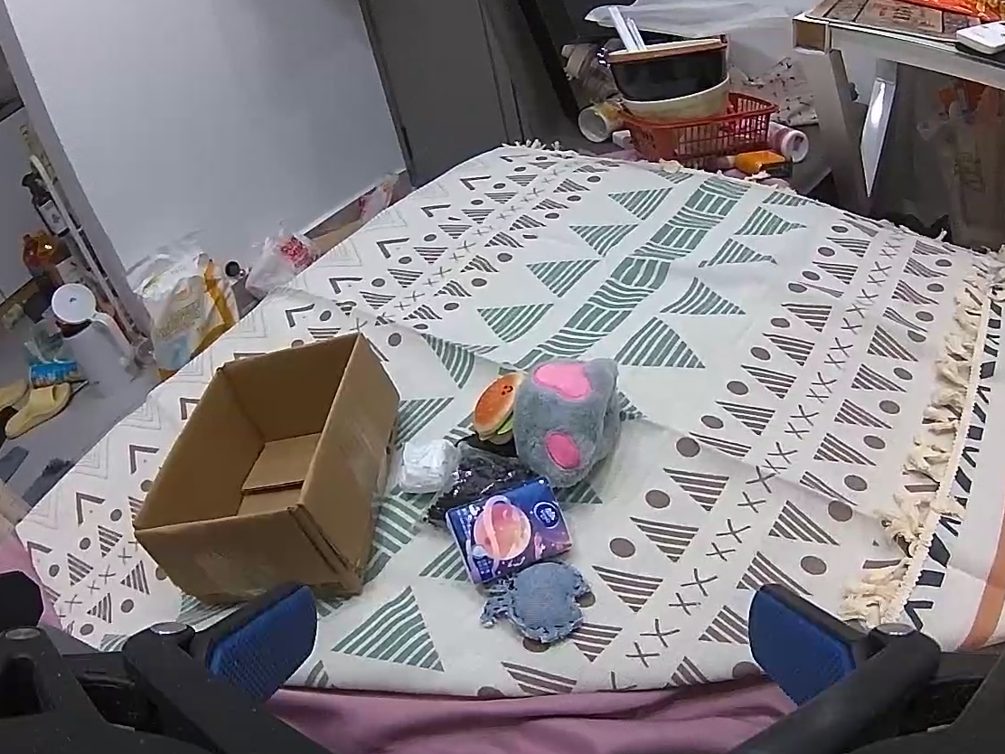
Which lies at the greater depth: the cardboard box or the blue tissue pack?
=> the cardboard box
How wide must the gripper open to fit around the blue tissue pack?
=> approx. 70 mm
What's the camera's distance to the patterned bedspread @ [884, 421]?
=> approx. 477 mm
